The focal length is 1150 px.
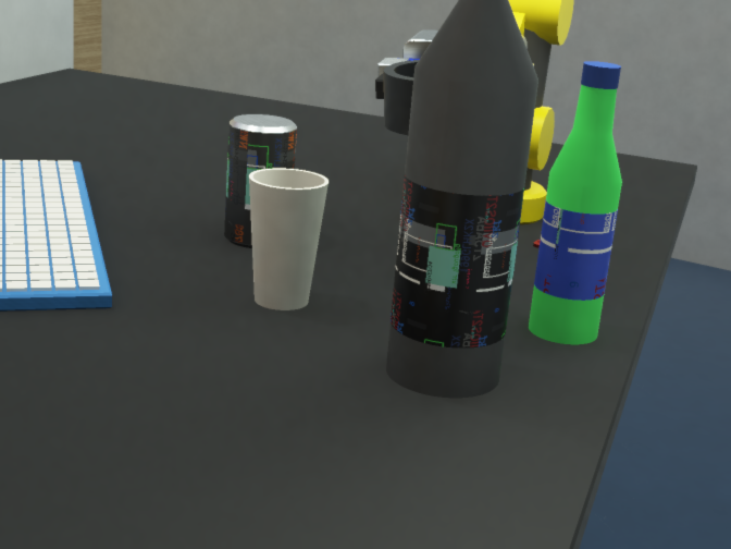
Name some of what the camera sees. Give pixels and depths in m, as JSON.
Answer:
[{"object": "keyboard", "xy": [24, 240], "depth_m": 1.052}, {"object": "cup", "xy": [285, 234], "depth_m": 0.957}, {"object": "bottle", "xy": [579, 218], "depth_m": 0.929}]

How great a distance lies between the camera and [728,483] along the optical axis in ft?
8.712

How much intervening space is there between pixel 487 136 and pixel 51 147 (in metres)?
0.820

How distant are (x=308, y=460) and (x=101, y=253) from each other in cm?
39.4

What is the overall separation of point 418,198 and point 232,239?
36.8 cm

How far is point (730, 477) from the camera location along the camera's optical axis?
105.57 inches

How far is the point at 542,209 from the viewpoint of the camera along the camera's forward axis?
1308mm

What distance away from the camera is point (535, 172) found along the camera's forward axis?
1541 millimetres

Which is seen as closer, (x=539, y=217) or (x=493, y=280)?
(x=493, y=280)

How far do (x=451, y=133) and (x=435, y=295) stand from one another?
0.118 metres

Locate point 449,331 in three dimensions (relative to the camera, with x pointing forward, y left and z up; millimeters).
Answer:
(829, -61, -41)

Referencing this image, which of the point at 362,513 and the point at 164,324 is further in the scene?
the point at 164,324

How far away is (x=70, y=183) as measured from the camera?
1.239m

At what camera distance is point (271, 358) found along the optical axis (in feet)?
2.911

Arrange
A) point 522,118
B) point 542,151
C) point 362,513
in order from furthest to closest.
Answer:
point 542,151 → point 522,118 → point 362,513

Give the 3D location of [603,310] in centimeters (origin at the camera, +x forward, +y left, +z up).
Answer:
(105.0, -21.8, -3.3)

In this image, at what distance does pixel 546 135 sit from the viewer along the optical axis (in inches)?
50.68

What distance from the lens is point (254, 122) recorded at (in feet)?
3.651
